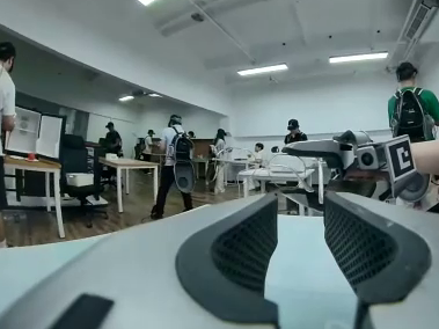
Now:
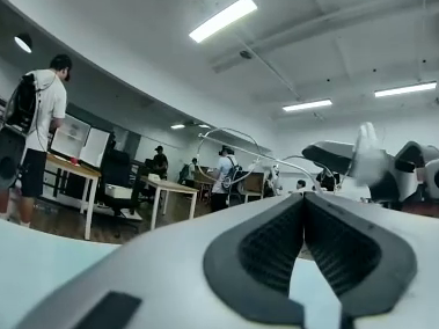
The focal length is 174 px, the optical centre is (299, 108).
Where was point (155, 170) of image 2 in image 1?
[111, 149]
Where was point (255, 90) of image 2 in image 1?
[207, 55]
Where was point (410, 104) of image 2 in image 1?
[362, 71]
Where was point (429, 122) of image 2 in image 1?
[378, 88]
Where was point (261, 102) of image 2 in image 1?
[214, 67]
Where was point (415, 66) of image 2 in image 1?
[369, 36]
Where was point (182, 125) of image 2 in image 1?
[131, 96]
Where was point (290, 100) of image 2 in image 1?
[245, 64]
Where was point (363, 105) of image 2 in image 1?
[317, 70]
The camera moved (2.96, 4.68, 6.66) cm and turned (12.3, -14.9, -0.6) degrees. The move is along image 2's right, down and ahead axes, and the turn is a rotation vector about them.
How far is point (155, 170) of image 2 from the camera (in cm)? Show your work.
In image 1: (111, 149)
Lens distortion: too large to triangulate
Depth by eye ≈ 291.7 cm
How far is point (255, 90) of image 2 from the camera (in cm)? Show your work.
In image 1: (207, 55)
Lens distortion: too large to triangulate
Depth by eye ≈ 479.9 cm
